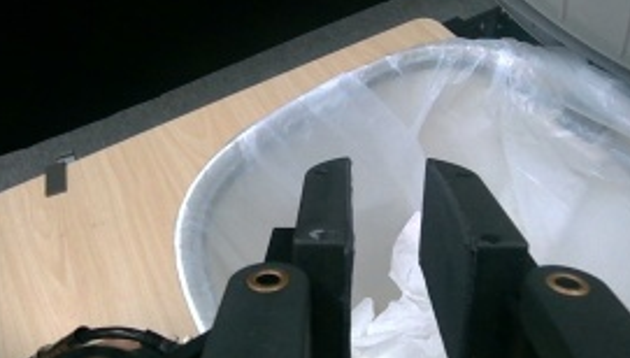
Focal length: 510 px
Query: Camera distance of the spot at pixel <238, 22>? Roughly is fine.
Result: About 138 cm.
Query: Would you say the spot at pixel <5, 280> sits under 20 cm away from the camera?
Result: No.
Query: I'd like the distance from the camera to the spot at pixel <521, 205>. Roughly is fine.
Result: About 28 cm.
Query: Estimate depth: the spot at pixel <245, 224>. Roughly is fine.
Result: About 25 cm.
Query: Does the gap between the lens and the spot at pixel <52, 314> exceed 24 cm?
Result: Yes.
